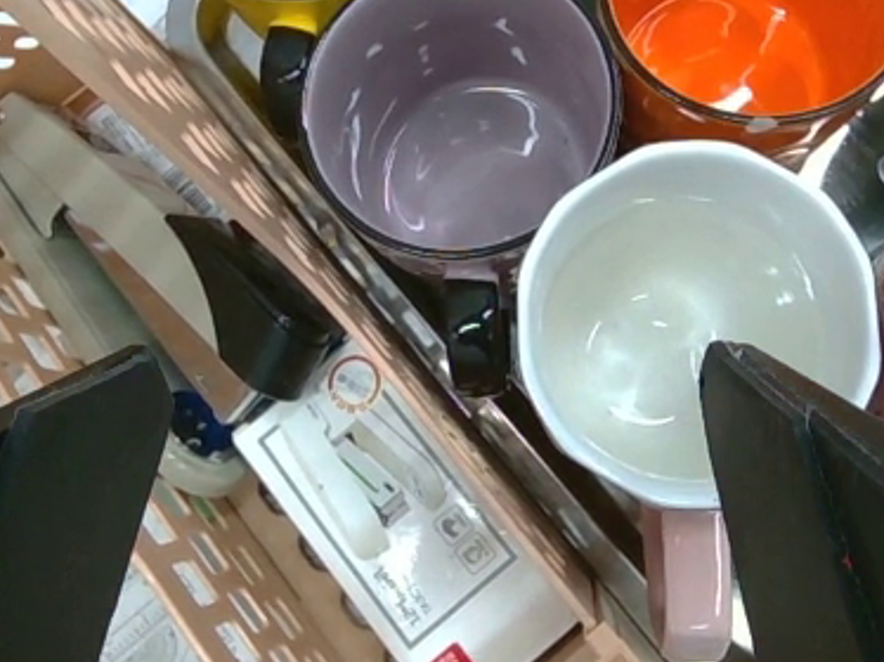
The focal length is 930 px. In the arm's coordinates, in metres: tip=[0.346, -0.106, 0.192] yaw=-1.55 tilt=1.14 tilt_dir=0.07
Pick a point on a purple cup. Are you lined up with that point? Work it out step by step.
Purple cup: pixel (459, 102)
Where the gripper would land if lowered straight down: (510, 436)
Gap right in the image ≈ -0.015 m
Gap up in the image ≈ 0.116 m
Image right, in the arm's axes = (cos(yaw), sin(yaw)) = (cos(-1.55), sin(-1.55)) = (0.021, -1.000)
Image up, in the arm's axes = (-sin(yaw), cos(yaw)) = (1.000, 0.021)
Move = gap right × image right + gap up × image up = -0.015 × (0.021, -1.000) + 0.116 × (1.000, 0.021) = (0.116, 0.017) m
Goal = tip + move = (0.346, -0.106) + (0.116, 0.017) = (0.462, -0.089) m
Distance to move = √(0.116² + 0.017²) = 0.117 m
Lined up (within 0.02 m)? 0.117 ≥ 0.02, so no
